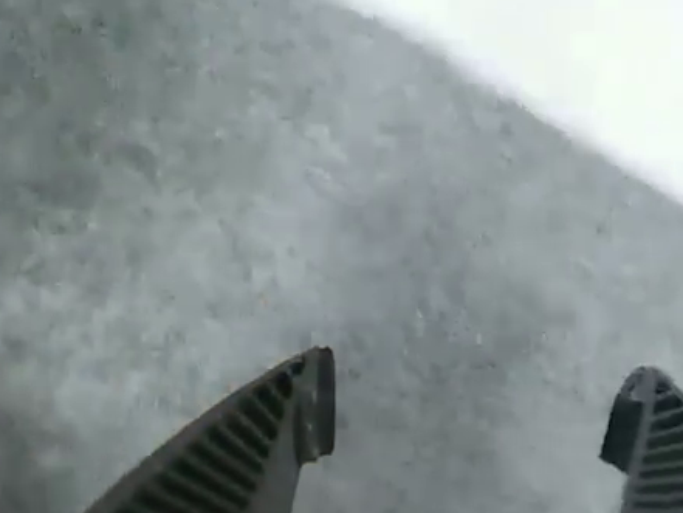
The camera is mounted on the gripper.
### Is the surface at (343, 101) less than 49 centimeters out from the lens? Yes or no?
Yes.

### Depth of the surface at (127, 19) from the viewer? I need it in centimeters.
22.1

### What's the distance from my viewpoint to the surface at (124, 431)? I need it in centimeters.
18.3

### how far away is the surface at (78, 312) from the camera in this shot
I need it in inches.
7.4

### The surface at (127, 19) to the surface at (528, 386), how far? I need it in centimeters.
17.7

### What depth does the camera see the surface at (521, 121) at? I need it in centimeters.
27.7

